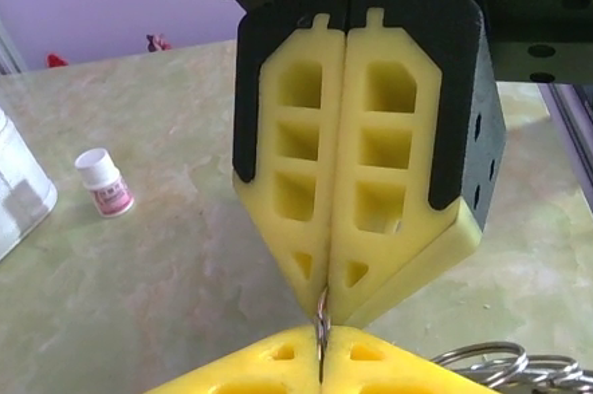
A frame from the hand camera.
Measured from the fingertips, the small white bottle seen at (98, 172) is 34.6 centimeters away.
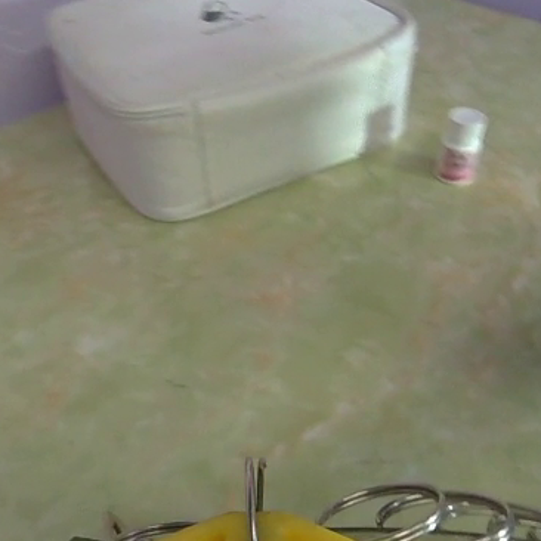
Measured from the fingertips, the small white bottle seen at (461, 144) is 40.1 centimeters away.
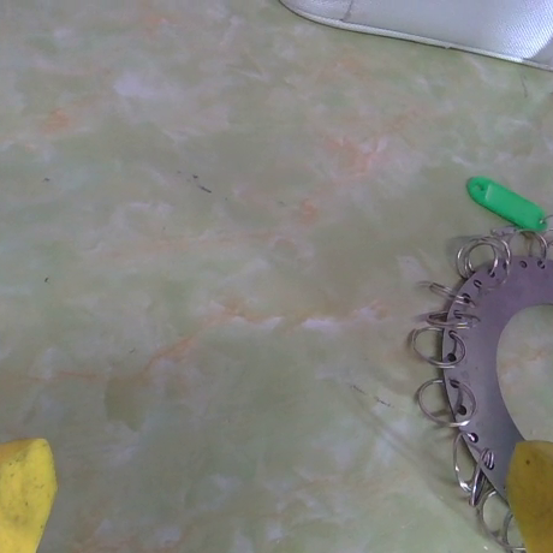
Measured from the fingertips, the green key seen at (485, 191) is 21.8 centimeters away.
